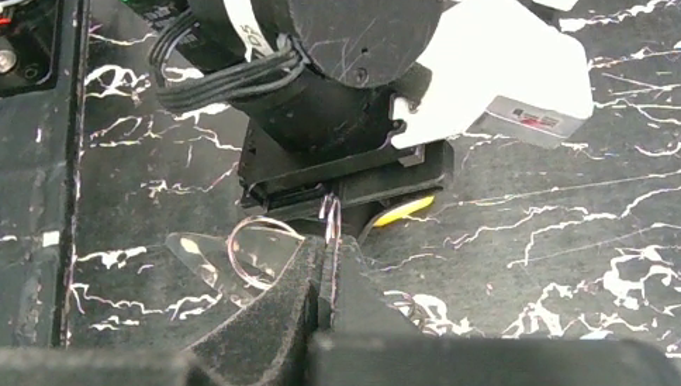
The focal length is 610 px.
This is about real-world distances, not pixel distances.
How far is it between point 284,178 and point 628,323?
212 mm

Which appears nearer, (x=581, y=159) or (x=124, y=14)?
(x=581, y=159)

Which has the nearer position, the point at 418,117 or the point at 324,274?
the point at 324,274

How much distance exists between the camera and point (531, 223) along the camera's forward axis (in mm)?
365

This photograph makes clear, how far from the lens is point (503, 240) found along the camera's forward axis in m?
0.361

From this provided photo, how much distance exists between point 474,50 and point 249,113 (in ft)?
0.299

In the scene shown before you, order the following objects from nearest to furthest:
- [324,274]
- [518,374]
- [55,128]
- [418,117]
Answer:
[518,374] < [324,274] < [418,117] < [55,128]

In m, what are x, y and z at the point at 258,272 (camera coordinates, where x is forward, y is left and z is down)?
(0.357, 0.047, 0.046)

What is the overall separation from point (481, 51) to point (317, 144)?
0.078 m

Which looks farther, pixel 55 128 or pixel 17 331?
pixel 55 128

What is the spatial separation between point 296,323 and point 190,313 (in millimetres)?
280

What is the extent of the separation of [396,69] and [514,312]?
0.218 meters

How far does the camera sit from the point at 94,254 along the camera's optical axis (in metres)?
0.374

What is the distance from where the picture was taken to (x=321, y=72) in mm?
159

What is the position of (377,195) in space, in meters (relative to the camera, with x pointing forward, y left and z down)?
(0.269, -0.017, 0.001)

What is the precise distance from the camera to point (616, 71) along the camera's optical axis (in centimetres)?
40.8

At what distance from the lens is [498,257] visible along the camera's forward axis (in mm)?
357

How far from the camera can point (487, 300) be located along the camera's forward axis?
0.346 metres

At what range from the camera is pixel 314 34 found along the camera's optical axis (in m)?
0.150

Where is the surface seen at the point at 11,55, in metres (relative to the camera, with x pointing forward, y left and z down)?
(0.438, 0.234, -0.098)

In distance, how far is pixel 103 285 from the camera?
1.199 ft

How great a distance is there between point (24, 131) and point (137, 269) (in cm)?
13.8

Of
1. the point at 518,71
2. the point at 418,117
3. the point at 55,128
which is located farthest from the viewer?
the point at 55,128
